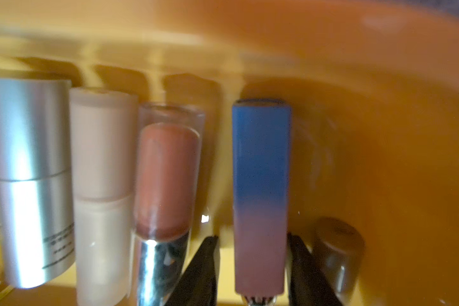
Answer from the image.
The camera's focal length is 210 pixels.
Question: Does the peach lipstick tube @ x=170, y=125 lie on the left-hand or right-hand side of the gripper? Answer in a sentence.
Answer: To reach the peach lipstick tube @ x=170, y=125, the hand has to go left.

